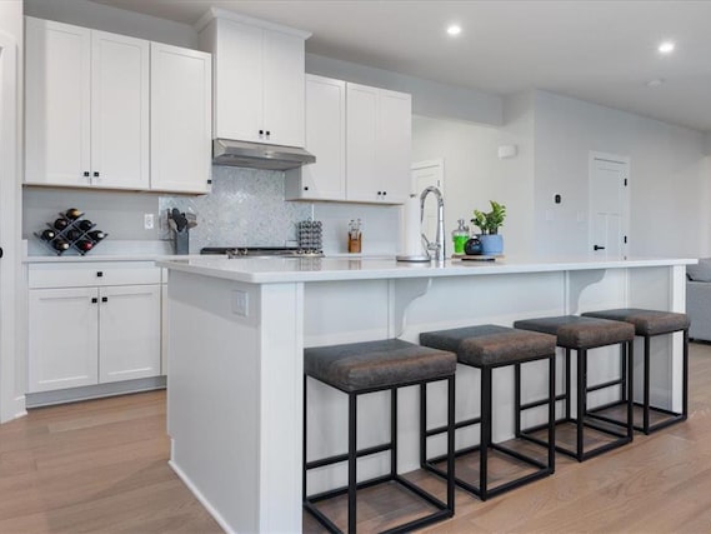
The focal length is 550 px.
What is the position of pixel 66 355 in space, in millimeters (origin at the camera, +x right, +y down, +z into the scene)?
(-1755, 540, 3375)

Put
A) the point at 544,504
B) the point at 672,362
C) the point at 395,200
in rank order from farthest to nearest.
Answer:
the point at 395,200
the point at 672,362
the point at 544,504

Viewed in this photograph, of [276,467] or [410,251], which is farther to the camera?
[410,251]

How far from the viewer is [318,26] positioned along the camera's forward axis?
13.8ft

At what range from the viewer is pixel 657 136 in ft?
24.6

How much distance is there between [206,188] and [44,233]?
1.08 m

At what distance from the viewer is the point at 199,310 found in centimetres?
207

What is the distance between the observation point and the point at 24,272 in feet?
10.7

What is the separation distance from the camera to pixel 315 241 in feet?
15.6

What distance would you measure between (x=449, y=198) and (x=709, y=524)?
549cm

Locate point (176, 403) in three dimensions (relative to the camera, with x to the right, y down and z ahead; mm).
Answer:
(-753, 574, 2337)

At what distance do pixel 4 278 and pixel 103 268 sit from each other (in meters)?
0.53

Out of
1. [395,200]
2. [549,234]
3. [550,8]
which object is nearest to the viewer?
[550,8]

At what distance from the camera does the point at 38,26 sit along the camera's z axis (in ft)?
10.9

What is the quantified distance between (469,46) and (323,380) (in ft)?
12.3

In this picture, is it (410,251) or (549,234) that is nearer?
(410,251)

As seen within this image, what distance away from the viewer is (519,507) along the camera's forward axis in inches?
80.2

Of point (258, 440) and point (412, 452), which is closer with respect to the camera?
point (258, 440)

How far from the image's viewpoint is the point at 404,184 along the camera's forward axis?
5.03 metres

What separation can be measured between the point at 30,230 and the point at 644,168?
7065mm

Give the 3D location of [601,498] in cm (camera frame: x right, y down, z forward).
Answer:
(94, 88, 211)

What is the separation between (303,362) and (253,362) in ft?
0.58

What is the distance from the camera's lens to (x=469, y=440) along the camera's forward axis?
2572 mm
